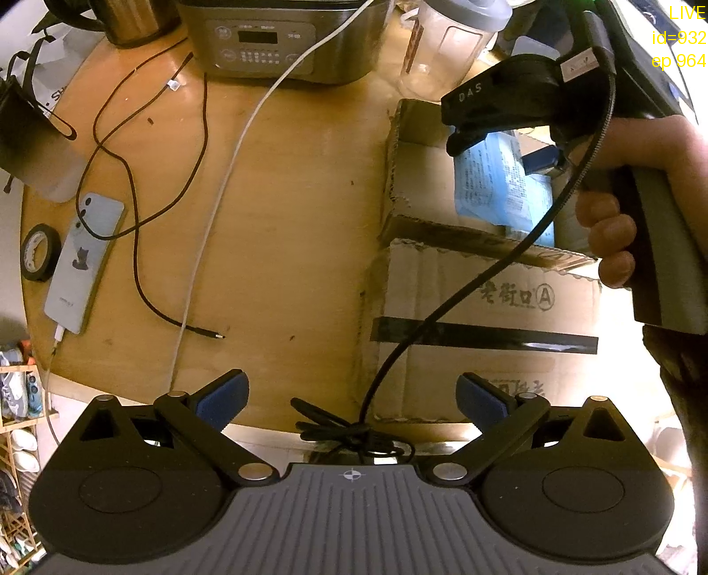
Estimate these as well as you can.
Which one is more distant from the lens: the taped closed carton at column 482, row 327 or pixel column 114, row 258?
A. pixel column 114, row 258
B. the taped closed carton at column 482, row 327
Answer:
A
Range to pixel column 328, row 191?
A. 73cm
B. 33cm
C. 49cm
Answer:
B
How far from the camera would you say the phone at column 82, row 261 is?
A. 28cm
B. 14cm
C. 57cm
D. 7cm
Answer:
A
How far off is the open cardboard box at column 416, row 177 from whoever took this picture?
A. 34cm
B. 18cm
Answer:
A
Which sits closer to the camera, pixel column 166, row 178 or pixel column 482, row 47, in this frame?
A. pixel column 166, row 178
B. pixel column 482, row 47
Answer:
B
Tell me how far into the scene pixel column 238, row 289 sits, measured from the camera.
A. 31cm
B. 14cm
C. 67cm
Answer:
A
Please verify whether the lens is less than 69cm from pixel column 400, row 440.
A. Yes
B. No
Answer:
A
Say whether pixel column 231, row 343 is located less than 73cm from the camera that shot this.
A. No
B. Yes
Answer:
B
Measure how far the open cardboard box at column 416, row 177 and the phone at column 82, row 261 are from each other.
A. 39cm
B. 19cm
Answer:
A
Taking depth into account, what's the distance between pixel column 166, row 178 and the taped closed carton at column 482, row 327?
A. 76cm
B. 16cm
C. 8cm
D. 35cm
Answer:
D
